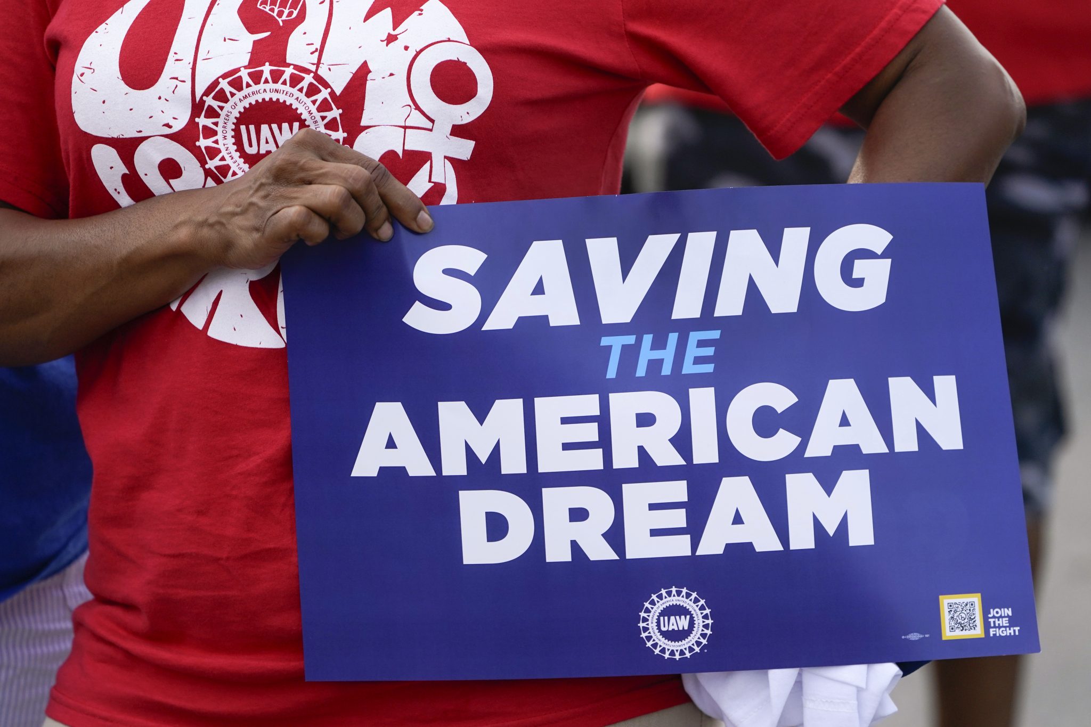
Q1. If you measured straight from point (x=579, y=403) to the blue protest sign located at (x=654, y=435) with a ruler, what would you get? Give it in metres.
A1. 0.049 metres

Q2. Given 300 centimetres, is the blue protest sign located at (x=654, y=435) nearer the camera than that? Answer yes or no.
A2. Yes

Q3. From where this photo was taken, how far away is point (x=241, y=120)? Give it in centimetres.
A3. 109.2 centimetres

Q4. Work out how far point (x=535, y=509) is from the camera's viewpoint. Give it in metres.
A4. 1.082 metres

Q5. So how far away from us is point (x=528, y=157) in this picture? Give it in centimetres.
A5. 111.5 centimetres

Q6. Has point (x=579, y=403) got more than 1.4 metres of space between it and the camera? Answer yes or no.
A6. No

